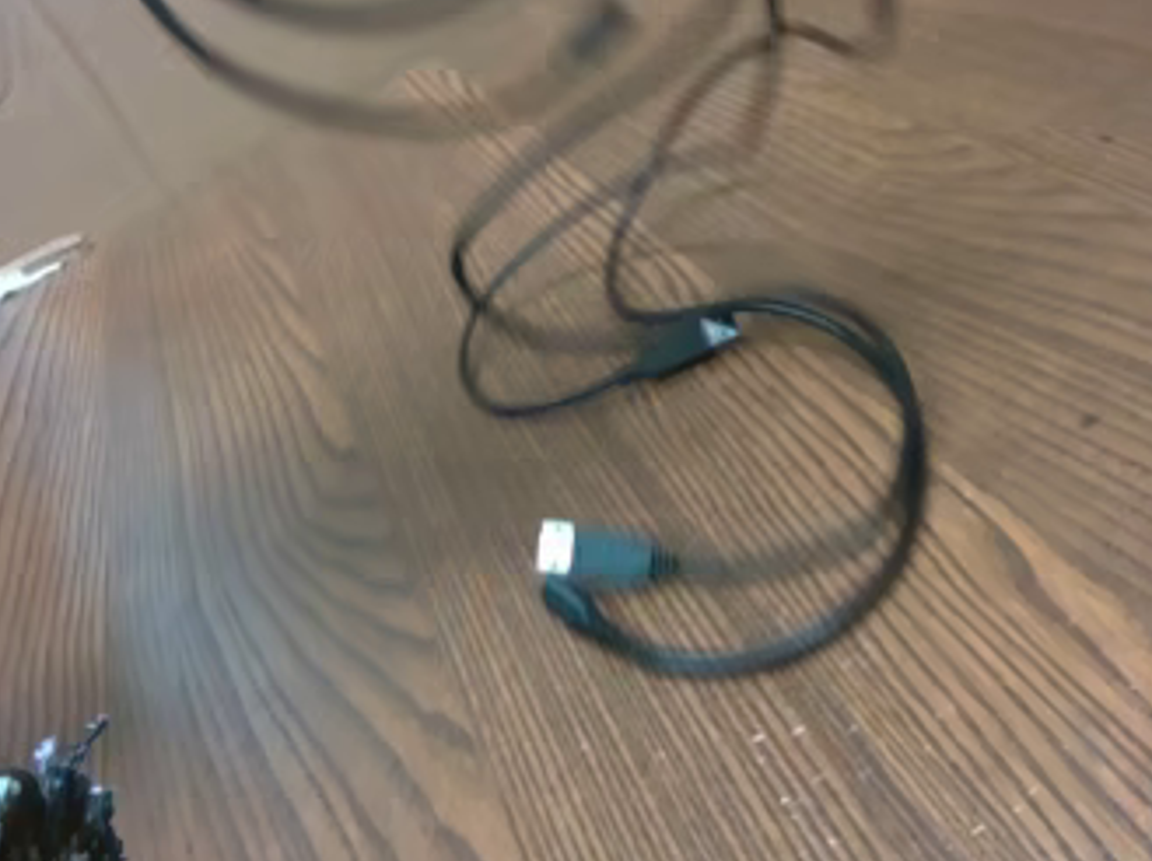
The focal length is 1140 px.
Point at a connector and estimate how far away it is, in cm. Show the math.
Position in the image: (607, 561)
Edges: (536, 546), (669, 574)
Size in pixels = √((669 − 536)² + (574 − 546)²) = 136 px
Actual size ≈ 4.4 cm
Depth = focal length × actual size ÷ size in pixels = 1140 × 4.4 ÷ 136 = 36.9 cm
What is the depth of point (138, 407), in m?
0.594
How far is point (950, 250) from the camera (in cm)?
42.8
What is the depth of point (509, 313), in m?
0.519
